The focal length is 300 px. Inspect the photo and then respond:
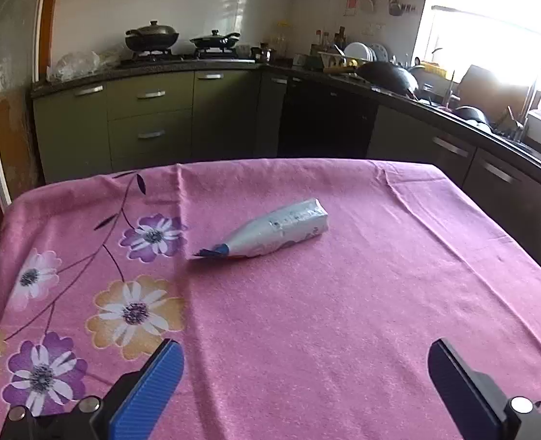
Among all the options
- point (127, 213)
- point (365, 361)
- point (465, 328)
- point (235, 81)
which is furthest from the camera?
point (235, 81)

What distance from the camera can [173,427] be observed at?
0.119 metres

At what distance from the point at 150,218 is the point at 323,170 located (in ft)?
0.678

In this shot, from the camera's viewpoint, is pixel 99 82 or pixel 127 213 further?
pixel 99 82

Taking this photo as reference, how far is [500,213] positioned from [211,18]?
1994mm

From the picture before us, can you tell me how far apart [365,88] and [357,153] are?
0.259 metres

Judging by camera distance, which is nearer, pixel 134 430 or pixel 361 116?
pixel 134 430

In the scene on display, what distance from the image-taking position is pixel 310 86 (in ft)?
4.078

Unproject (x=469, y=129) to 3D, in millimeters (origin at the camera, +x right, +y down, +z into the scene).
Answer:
(548, -279, 682)

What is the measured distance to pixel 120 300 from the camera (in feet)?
0.615

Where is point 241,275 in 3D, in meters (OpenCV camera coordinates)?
(-0.022, 0.041, 0.220)

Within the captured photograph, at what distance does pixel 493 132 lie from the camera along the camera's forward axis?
35.64 inches

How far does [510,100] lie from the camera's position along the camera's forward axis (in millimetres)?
847

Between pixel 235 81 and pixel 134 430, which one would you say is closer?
pixel 134 430

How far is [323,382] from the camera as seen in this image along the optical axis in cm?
15.0

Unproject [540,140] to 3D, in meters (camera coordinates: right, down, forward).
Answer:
(1.088, -0.387, 0.823)

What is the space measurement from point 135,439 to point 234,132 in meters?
1.748

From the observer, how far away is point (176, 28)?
1.595 m

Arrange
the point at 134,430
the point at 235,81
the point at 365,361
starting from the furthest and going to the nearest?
the point at 235,81 > the point at 365,361 > the point at 134,430

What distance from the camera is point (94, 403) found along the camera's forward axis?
2.43 inches

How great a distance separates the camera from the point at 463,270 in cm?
24.8

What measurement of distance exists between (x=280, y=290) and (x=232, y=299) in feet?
0.117

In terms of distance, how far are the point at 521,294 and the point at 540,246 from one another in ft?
1.773
